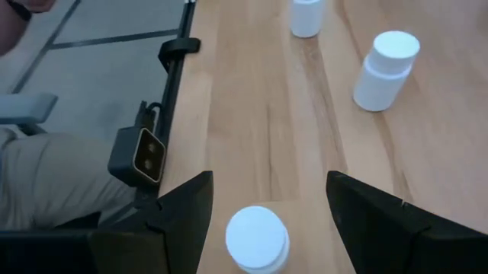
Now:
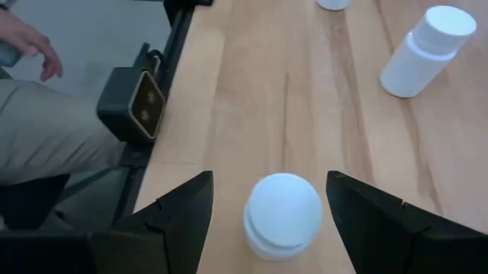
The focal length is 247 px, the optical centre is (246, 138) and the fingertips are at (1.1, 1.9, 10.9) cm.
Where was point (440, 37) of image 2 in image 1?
[390, 61]
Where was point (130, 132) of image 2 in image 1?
[138, 180]
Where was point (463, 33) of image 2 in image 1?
[408, 55]
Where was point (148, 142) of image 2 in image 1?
[154, 185]
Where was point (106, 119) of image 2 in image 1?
[116, 173]
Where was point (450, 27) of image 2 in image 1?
[397, 51]
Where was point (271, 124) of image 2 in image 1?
[257, 154]
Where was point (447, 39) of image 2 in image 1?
[396, 62]
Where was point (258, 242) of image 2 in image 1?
[241, 265]
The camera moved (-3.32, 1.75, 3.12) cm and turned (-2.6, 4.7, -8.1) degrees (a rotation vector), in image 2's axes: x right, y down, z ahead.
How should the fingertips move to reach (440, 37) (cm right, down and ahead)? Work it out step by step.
Match in image 1: (390, 61)
Lens distortion: small
Corrected for the turn = (390, 61) rotated by (2.6, -4.7, 8.1) degrees = (375, 71)
Disparity in x = 375 - 440 = -65 px
Pixels from centre = 375 - 246 = 129 px
Depth = (focal length · move right - pixels from centre · move ahead) / disparity = (247 · (-3.32) - 129 · 3.12) / (-65) = (-820.04 - 402.48) / (-65) = -1222.52 / (-65) = 18.8 cm
Right of the camera ≈ 15.0 cm
Down from the camera ≈ -7.8 cm
From the fingertips = (right, down, depth) - fingertips = (15.0, -7.8, 18.8) - (1.1, 1.9, 10.9) = (13.9, -9.7, 7.9) cm
Between the fingers? no
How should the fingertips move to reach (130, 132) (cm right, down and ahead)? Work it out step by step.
Match in image 1: (138, 180)
Lens distortion: small
Corrected for the turn = (138, 180) rotated by (2.6, -4.7, 8.1) degrees = (109, 152)
Disparity in x = 109 - 130 = -21 px
Pixels from centre = 109 - 246 = -137 px
Depth = (focal length · move right - pixels from centre · move ahead) / disparity = (247 · (-3.32) - (-137) · 3.12) / (-21) = (-820.04 - (-427.44)) / (-21) = -392.6 / (-21) = 18.7 cm
Right of the camera = (x - centre x) · depth / focal length = (130 - 246) · 18.7 / 247 = -8.8 cm
Down from the camera = (y - centre y) · depth / focal length = (132 - 138) · 18.7 / 247 = -0.5 cm
From the fingertips = (right, down, depth) - fingertips = (-8.8, -0.5, 18.7) - (1.1, 1.9, 10.9) = (-9.9, -2.4, 7.8) cm
Between the fingers? no
